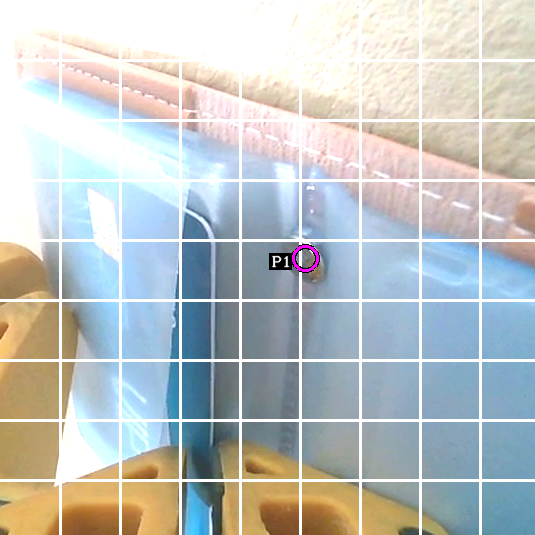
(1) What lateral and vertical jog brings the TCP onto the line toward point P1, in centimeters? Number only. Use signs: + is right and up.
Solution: [+1.2, +4.5]
